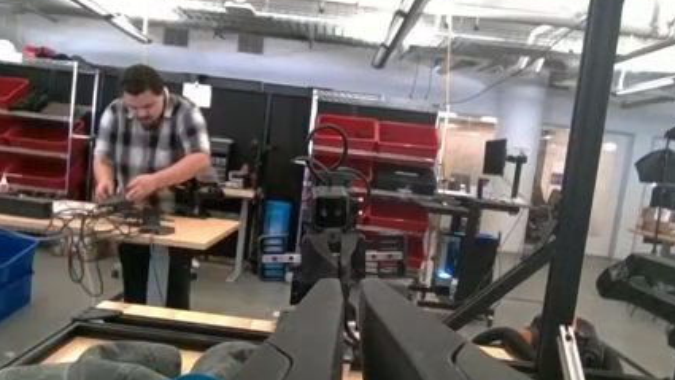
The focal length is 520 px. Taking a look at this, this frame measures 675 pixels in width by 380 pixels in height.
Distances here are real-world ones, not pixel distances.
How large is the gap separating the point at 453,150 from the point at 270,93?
1.683 m

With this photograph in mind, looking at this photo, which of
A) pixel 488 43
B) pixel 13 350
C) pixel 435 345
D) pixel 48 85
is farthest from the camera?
pixel 488 43

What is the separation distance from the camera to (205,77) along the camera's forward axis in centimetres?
504.0

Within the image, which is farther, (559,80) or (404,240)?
(559,80)

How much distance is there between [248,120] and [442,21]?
1958 millimetres

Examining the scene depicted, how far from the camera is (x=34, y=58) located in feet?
15.020

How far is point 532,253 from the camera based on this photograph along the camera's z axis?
0.771m

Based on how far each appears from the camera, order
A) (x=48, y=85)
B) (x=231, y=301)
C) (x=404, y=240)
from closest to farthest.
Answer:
(x=404, y=240) → (x=231, y=301) → (x=48, y=85)

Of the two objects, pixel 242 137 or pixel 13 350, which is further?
pixel 242 137

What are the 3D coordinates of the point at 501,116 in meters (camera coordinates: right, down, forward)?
(1.576, -0.702, 5.125)

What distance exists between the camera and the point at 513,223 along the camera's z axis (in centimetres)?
418.0

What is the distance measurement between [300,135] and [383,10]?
1251 mm

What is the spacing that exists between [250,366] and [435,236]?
169.32 inches

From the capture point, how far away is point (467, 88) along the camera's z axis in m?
5.178

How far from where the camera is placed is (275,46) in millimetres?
5206

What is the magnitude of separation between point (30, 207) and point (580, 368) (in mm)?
2114

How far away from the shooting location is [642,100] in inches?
189.25

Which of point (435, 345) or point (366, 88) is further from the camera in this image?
point (366, 88)

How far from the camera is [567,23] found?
177.59 inches

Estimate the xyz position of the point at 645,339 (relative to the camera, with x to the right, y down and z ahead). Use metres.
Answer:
(2.231, 1.087, 3.791)

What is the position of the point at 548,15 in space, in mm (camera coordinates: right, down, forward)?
(1714, -1419, 4360)

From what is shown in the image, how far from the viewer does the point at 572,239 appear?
2.496 feet

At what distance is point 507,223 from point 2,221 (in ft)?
11.444
